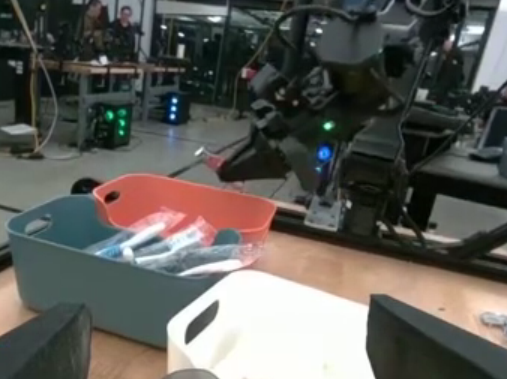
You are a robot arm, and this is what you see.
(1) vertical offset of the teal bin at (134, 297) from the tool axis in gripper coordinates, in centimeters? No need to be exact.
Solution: 13 centimeters down
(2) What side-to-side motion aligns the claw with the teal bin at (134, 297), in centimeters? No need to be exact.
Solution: 5 centimeters to the left
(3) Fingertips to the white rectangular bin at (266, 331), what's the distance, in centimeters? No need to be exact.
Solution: roughly 29 centimeters
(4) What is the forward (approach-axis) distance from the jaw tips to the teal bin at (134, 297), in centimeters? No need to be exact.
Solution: roughly 25 centimeters
